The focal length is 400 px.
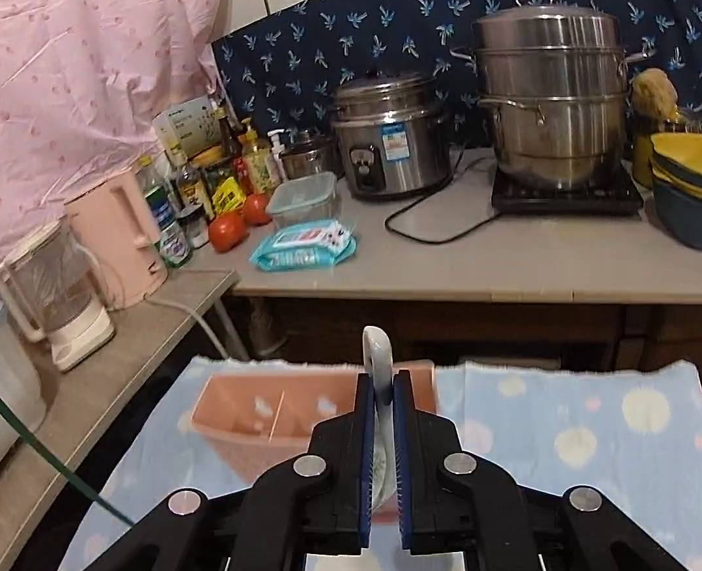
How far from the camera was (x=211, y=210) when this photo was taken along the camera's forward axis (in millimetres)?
1004

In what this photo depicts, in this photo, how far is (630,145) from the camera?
2.320ft

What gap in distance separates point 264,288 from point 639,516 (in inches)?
25.22

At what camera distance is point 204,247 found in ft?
3.087

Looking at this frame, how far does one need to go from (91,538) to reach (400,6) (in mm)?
1199

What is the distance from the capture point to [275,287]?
690 millimetres

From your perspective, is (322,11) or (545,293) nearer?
(545,293)

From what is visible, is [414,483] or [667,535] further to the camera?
[667,535]

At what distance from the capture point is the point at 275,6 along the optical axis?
1.039 metres

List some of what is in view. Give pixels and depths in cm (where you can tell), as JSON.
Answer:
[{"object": "white spoon", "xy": [377, 364]}, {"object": "blue spotted cloth", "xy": [630, 429], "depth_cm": 32.0}, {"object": "steamer pot", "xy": [551, 103], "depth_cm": 53.7}, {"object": "counter", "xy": [512, 266], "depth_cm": 56.7}, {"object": "rice cooker", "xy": [392, 142], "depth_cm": 78.0}, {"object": "kettle", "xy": [122, 233], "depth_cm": 67.3}]

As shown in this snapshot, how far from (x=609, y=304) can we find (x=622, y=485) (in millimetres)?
408

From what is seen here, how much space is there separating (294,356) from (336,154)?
550 millimetres

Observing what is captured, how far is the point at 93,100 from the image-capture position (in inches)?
30.05

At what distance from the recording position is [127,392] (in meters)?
0.507

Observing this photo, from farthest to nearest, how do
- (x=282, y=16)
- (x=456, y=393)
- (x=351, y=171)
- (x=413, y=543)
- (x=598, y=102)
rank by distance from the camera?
(x=282, y=16)
(x=351, y=171)
(x=598, y=102)
(x=456, y=393)
(x=413, y=543)

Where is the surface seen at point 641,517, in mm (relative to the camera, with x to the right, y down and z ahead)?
(252, 208, 244)

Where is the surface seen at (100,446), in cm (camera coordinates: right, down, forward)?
(-36.3, 22.7, 46.2)

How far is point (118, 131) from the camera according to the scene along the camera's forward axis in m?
0.871
